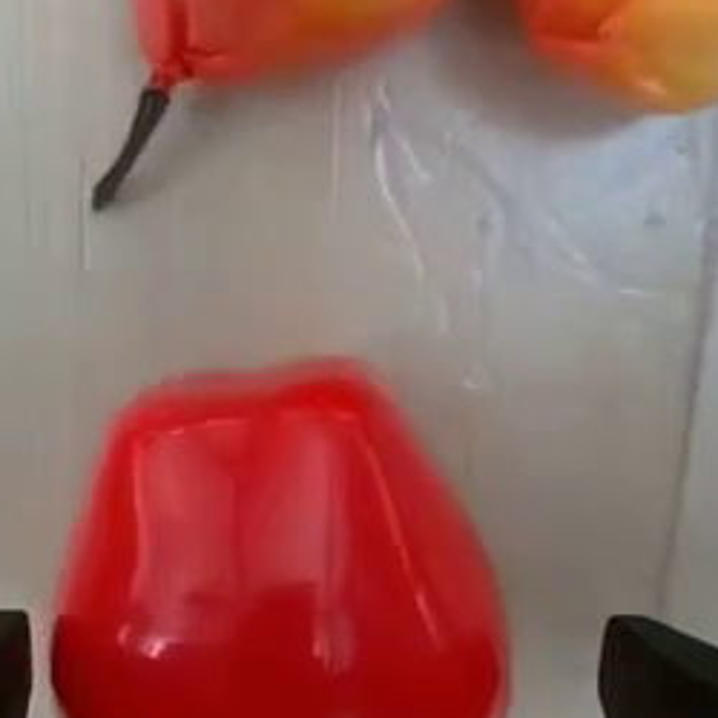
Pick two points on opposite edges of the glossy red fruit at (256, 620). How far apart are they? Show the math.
Real span ≈ 4.6 cm
Opposite edges: (52, 672), (487, 563)
Apparent span = √((487 - 52)² + (672 - 563)²) = 448 px
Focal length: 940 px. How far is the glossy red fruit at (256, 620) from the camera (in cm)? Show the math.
Depth = focal length × real span / apparent span = 940 × 4.6 / 448 = 9.7 cm
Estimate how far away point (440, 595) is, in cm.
9.1
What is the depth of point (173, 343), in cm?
11.0
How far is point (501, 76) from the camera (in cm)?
10.0
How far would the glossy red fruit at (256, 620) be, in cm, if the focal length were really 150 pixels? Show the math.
Depth = focal length × real span / apparent span = 150 × 4.6 / 448 = 1.5 cm
